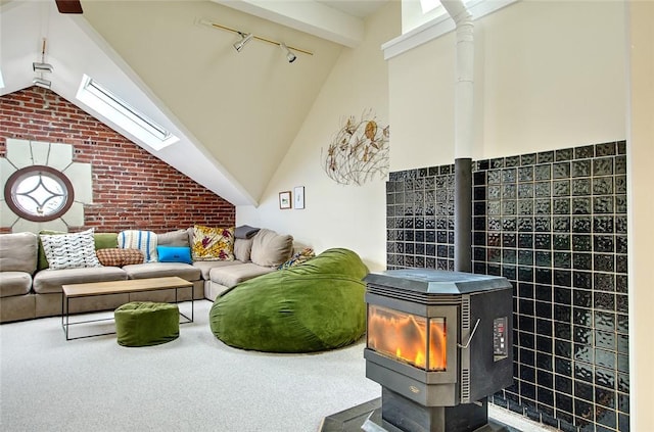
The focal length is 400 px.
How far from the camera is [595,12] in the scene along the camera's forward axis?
70.6 inches

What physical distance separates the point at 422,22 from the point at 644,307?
6.79 feet

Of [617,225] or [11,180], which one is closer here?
[617,225]

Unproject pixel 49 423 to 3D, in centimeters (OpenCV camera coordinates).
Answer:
(-138, 103, 198)

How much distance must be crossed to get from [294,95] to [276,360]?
298 cm

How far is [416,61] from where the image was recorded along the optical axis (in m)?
2.60

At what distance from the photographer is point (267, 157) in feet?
17.2

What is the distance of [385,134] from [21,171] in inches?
180

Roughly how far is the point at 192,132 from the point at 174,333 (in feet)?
7.26

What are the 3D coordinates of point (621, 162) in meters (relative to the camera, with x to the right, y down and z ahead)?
(1.24, -0.22, 1.68)

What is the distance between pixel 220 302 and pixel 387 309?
6.39 feet

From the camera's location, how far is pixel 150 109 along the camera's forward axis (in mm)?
4254

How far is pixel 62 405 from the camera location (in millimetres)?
2166

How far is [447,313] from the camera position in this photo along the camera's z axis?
5.33ft

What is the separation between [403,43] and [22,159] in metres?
4.97

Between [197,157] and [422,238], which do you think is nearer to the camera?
[422,238]

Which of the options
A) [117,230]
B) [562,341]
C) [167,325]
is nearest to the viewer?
[562,341]

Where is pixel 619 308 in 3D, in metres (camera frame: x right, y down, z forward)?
(1.23, 0.39, 1.68)

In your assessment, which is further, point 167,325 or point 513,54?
point 167,325

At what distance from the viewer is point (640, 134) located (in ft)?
4.92

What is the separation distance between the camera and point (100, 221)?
5.55m

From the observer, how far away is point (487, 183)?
2.21 meters

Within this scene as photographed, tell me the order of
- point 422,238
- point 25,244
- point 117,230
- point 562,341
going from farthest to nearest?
point 117,230 → point 25,244 → point 422,238 → point 562,341
